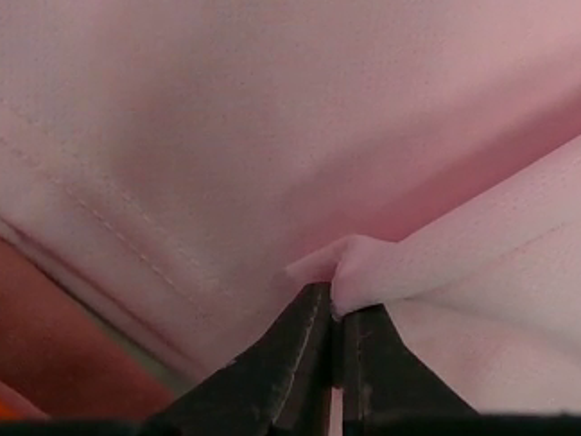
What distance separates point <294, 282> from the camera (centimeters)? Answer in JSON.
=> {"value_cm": 15.9}
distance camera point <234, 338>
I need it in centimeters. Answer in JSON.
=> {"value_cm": 16.1}
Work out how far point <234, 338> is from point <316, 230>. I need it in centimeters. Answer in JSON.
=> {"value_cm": 3.1}
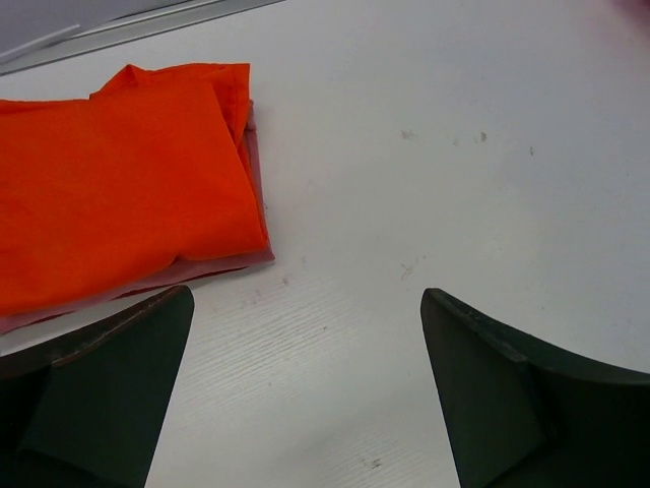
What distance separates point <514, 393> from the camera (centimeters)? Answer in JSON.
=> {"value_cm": 7.9}
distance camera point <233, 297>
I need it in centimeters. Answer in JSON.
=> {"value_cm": 40.4}
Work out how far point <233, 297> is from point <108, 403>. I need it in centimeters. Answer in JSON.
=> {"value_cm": 31.4}
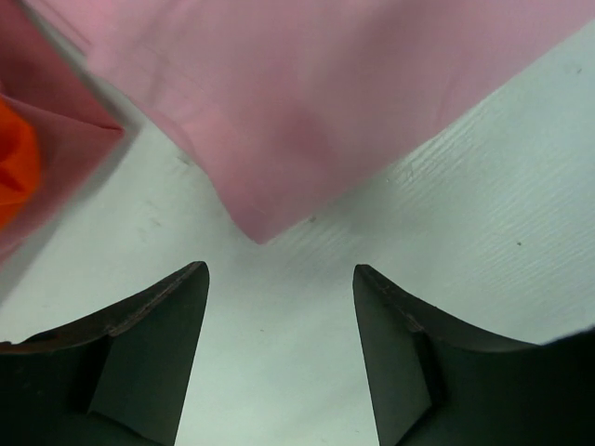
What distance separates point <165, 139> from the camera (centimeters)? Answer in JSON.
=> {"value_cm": 15.5}
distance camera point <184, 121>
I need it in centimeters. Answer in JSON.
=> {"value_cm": 15.1}
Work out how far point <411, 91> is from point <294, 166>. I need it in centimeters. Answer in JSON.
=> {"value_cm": 5.4}
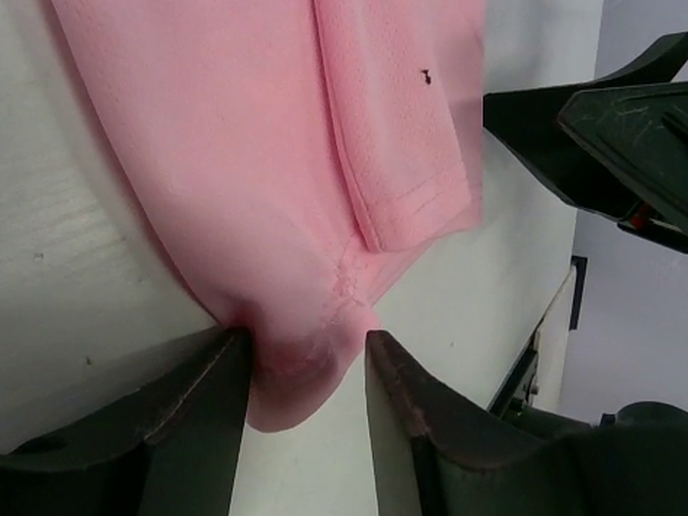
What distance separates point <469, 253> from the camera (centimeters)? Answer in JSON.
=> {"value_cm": 31.7}
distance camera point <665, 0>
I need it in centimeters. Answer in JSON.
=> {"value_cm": 56.5}
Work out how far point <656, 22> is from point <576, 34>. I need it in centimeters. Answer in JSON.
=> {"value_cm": 16.4}
